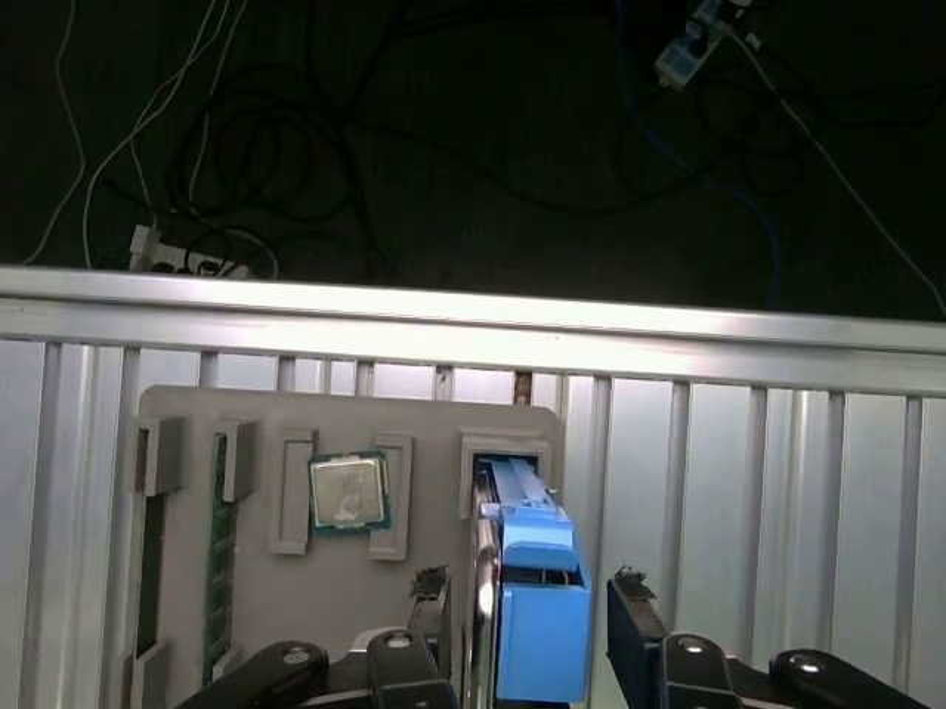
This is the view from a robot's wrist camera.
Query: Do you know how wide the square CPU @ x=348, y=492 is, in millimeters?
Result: 36 millimeters
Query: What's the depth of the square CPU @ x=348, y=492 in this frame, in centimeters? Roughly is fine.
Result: 27 centimeters
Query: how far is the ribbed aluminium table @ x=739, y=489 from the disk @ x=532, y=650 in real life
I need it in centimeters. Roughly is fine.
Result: 20 centimeters
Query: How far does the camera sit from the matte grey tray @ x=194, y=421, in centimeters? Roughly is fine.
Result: 28 centimeters
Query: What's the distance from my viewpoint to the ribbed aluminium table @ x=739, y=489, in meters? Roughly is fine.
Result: 0.29 meters
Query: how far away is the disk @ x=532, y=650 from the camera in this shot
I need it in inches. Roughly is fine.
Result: 5 inches
